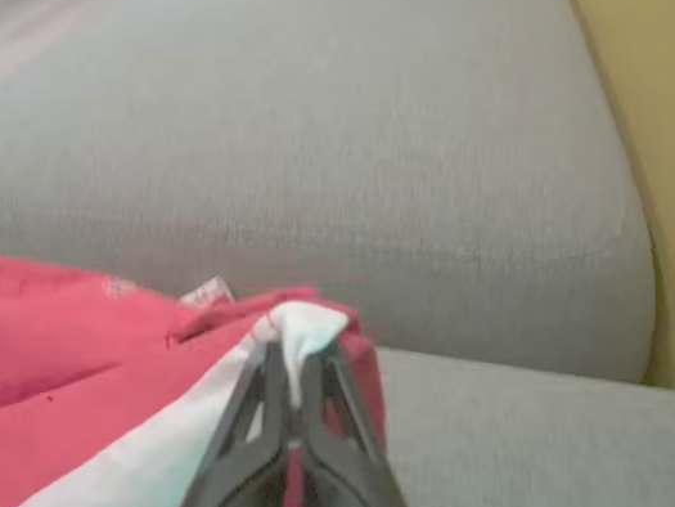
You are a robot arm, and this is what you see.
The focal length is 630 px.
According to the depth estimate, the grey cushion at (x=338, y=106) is 46.6 cm from the camera.
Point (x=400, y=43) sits 56.3 cm from the camera.
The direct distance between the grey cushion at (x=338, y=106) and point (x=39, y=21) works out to 172.9 cm.
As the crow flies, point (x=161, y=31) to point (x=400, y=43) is 21.8 cm.
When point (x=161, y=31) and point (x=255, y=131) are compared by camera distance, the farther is point (x=161, y=31).
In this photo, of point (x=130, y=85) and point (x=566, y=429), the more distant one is point (x=130, y=85).
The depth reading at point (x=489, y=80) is 52.0 cm.
